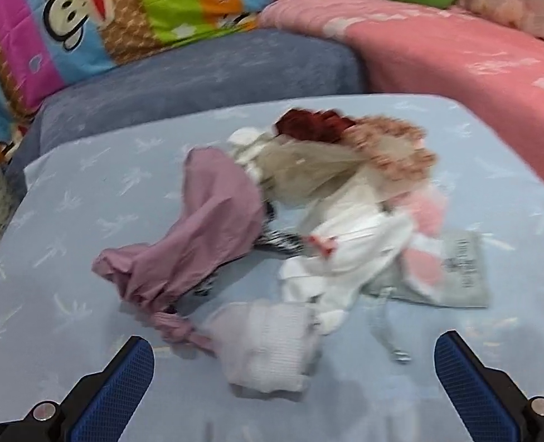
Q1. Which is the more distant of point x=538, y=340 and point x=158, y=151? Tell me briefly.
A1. Point x=158, y=151 is deeper.

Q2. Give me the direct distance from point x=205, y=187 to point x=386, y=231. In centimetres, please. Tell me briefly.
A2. Close to 12.8 cm.

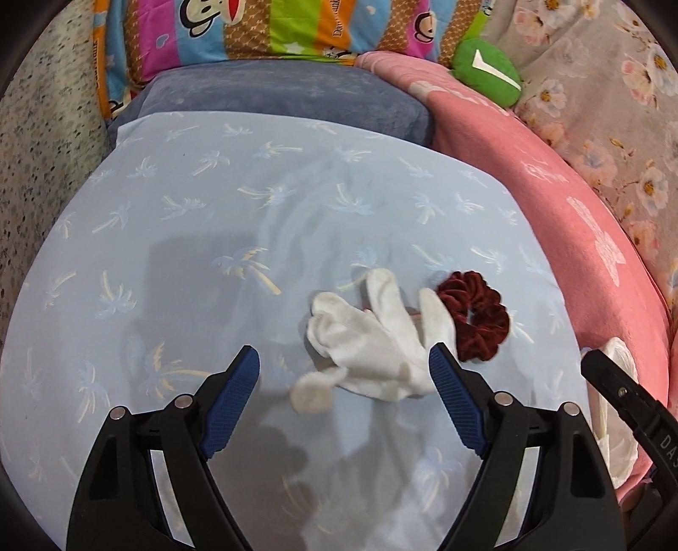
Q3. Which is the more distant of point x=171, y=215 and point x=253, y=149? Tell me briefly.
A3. Point x=253, y=149 is deeper.

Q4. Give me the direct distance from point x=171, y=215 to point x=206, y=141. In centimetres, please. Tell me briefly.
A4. Close to 13.8 cm.

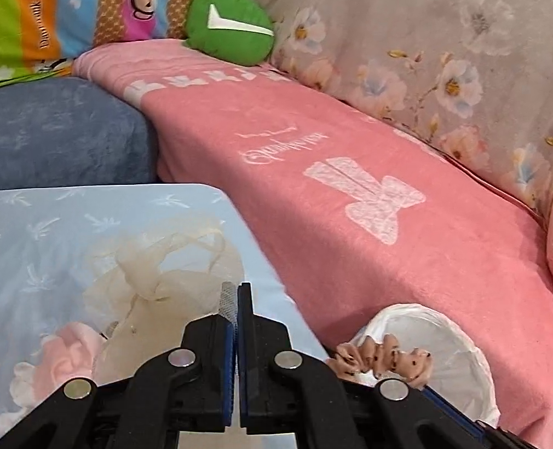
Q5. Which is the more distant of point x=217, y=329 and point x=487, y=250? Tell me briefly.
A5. Point x=487, y=250 is deeper.

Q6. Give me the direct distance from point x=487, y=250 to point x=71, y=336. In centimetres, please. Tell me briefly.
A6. Close to 75.3 cm.

